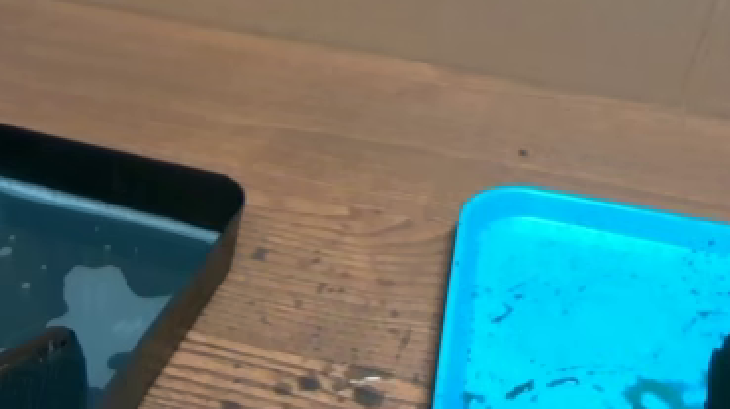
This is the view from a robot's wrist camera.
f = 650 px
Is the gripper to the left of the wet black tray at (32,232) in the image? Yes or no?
No.
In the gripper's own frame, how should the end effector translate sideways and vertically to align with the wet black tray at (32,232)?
Left by 19.7 centimetres / down by 12.7 centimetres.
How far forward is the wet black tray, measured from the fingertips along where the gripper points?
~21.6 centimetres.
